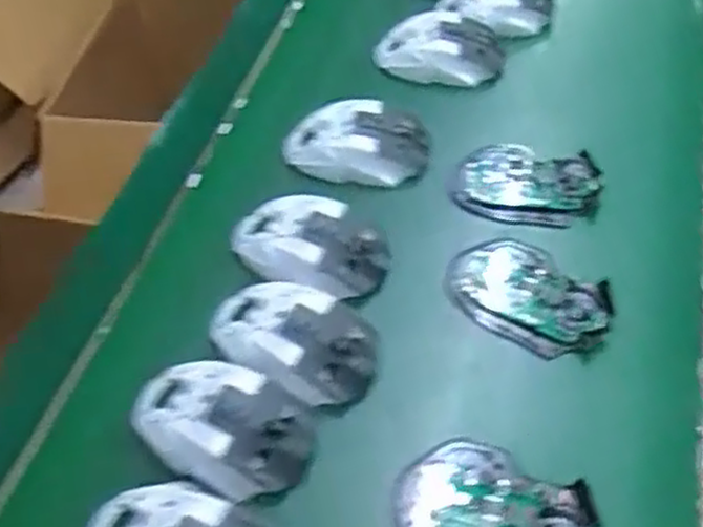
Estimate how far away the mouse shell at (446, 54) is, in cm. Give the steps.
Endpoints: (373, 48), (505, 61)
Actual size ~ 12.2 cm
Apparent size = sqrt((505 - 373)**2 + (61 - 48)**2) = 133 px
Focal length ~ 790 px
Depth = focal length * actual size / apparent size = 790 * 12.2 / 133 = 72.5 cm
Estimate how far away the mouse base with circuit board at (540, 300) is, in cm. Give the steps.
Endpoints: (449, 263), (606, 334)
Actual size ~ 12.1 cm
Apparent size = sqrt((606 - 449)**2 + (334 - 263)**2) = 172 px
Depth = focal length * actual size / apparent size = 790 * 12.1 / 172 = 55.6 cm
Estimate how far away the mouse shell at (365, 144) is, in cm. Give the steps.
Endpoints: (283, 142), (429, 157)
Actual size ~ 11.9 cm
Apparent size = sqrt((429 - 283)**2 + (157 - 142)**2) = 147 px
Depth = focal length * actual size / apparent size = 790 * 11.9 / 147 = 64.0 cm
